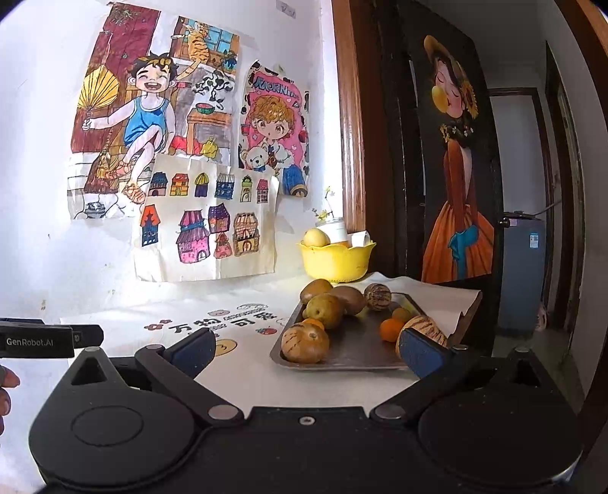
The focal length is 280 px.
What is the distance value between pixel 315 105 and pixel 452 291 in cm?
69.5

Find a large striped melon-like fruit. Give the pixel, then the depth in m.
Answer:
(304,343), 0.278 m

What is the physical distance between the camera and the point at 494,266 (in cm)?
130.3

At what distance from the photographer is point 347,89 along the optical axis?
31.01 inches

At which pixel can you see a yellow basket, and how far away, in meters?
(336, 262), 0.684 meters

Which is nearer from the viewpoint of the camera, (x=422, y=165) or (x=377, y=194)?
(x=377, y=194)

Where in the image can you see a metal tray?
(353, 350)

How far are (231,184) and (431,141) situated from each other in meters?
0.848

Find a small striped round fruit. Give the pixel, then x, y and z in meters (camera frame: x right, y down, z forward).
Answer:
[377,297], at (0.116, 0.060, 0.458)

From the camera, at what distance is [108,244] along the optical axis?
0.434 m

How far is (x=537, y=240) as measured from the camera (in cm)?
145.8

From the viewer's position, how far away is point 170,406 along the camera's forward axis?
53 millimetres

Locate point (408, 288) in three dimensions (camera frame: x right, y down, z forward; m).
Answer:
(0.238, 0.064, 0.641)

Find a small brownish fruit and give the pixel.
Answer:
[402, 314]

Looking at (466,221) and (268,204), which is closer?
(268,204)

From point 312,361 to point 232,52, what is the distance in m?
0.736

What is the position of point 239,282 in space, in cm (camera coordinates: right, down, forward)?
(-16.3, 5.0, 66.5)

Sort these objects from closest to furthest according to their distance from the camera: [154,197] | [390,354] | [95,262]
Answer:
[390,354] → [95,262] → [154,197]

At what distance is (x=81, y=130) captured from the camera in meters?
0.352

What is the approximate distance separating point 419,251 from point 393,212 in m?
0.188

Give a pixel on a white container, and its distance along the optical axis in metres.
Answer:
[336, 230], 0.716 metres

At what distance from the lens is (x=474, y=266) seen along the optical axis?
120.8 centimetres

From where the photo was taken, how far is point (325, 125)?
852 mm
